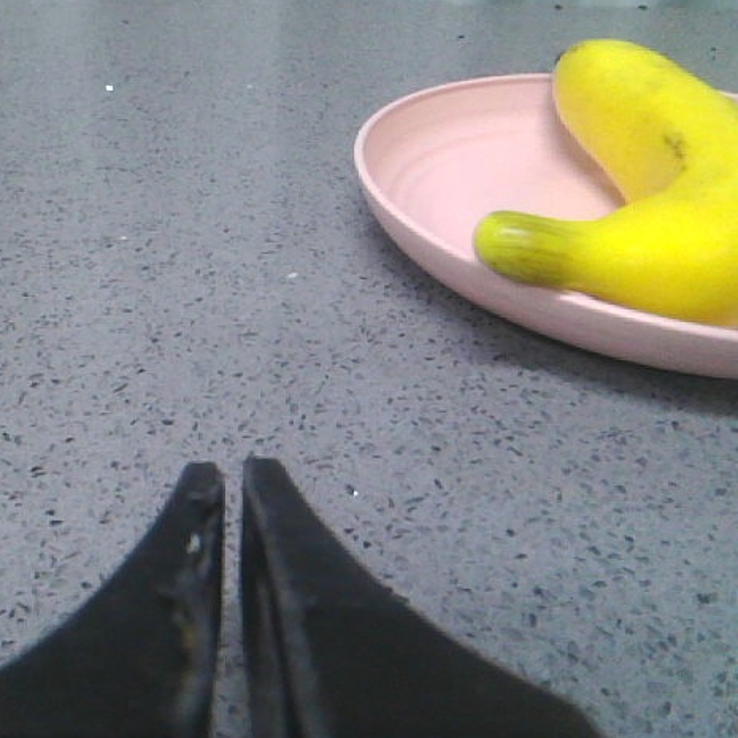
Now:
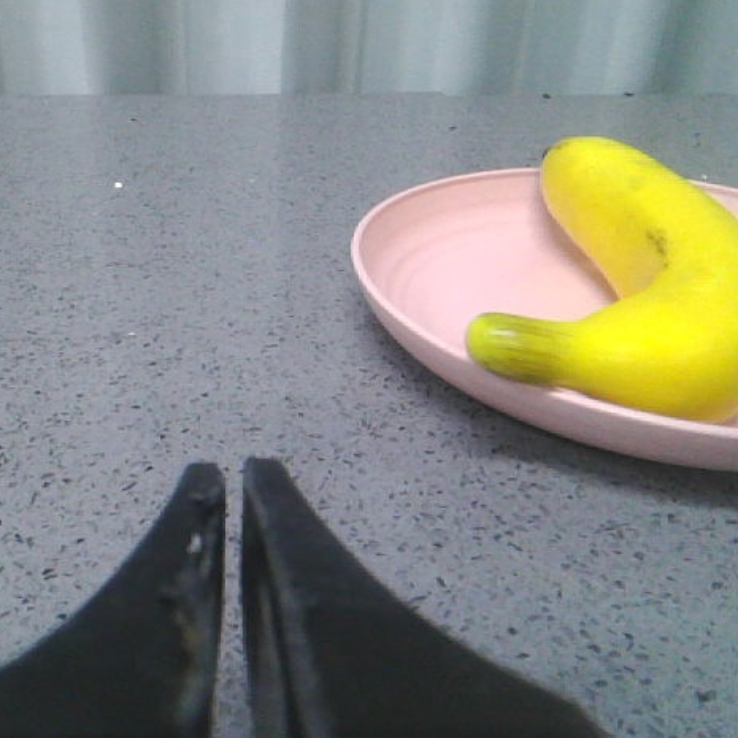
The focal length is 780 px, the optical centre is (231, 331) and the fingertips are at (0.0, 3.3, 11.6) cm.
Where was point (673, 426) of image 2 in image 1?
[685, 330]
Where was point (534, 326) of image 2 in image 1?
[546, 224]
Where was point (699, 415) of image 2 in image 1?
[712, 318]
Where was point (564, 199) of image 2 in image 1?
[576, 105]
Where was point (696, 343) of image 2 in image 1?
[715, 244]
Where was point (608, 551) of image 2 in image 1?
[610, 456]
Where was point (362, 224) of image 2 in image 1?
[366, 127]
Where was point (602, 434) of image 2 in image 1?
[609, 340]
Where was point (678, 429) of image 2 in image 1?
[689, 333]
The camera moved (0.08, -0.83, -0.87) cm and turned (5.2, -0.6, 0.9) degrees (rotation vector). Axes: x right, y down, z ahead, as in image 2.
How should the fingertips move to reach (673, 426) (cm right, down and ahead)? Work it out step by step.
Match in image 1: (685, 330)
Lens distortion: small
With the camera's turn undone = (685, 330) rotated by (-5.2, 0.6, -0.9) degrees = (698, 394)
Parallax in y = 394 - 426 = -32 px
Pixels from centre = 394 - 331 = 63 px
Depth = (focal length × move down - pixels from centre × move ahead) / parallax = (780 × (-0.83) - 63 × (-0.87)) / (-32) = (-647.4 - (-54.81)) / (-32) = -592.59 / (-32) = 18.5 cm
Right of the camera = (x - centre x) × depth / focal length = (673 - 231) × 18.5 / 780 = 10.5 cm
Down from the camera = (y - centre y) × depth / focal length = (426 - 331) × 18.5 / 780 = 2.3 cm
Offset = (right, down, depth) - fingertips = (10.5, 2.3, 18.5) - (0.0, 3.3, 11.6) = (10.5, -1.0, 6.9) cm
Between the fingers? no
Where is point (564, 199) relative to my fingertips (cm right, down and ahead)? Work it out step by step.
Match in image 1: (576, 105)
Lens distortion: small
With the camera's turn undone = (576, 105) rotated by (-5.2, 0.6, -0.9) degrees = (575, 174)
Parallax in y = 174 - 199 = -25 px
Pixels from centre = 174 - 331 = -157 px
Depth = (focal length × move down - pixels from centre × move ahead) / parallax = (780 × (-0.83) - (-157) × (-0.87)) / (-25) = (-647.4 - 136.59) / (-25) = -783.99 / (-25) = 31.4 cm
Right of the camera = (x - centre x) × depth / focal length = (564 - 231) × 31.4 / 780 = 13.4 cm
Down from the camera = (y - centre y) × depth / focal length = (199 - 331) × 31.4 / 780 = -5.3 cm
Offset = (right, down, depth) - fingertips = (13.4, -5.3, 31.4) - (0.0, 3.3, 11.6) = (13.4, -8.6, 19.8) cm
Between the fingers? no
